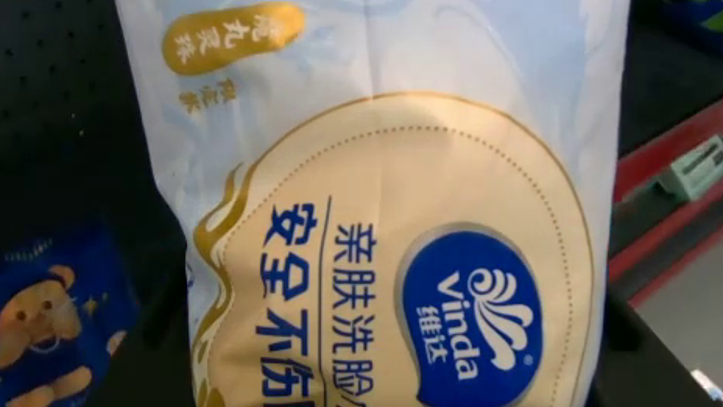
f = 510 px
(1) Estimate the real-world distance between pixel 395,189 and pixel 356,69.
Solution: 0.7 in.
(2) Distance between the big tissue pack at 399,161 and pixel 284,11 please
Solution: 1.0 in.
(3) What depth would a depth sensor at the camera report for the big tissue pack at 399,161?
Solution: 2.9 in.
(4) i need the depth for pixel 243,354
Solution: 3.0 in.
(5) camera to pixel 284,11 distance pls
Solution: 2.8 in.
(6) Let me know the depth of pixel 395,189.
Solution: 2.9 in.
